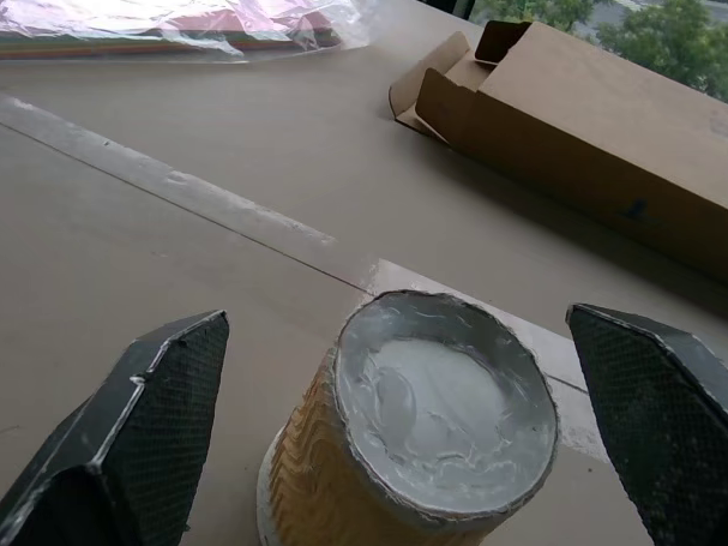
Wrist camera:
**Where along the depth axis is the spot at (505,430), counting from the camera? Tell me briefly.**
0.098 metres.

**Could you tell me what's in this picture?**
Two dark gripper fingers are on either side of a brown, ridged cup-like object with a greyish-white inside, on a table with a cardboard box and a clear plastic package behind it.

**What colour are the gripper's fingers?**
Black or dark grey

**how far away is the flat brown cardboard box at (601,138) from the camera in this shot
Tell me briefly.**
That's 0.270 metres.

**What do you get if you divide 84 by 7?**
Dividing 84 by 7 gives 12.

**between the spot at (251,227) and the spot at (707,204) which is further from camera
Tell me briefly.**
That's the spot at (707,204).

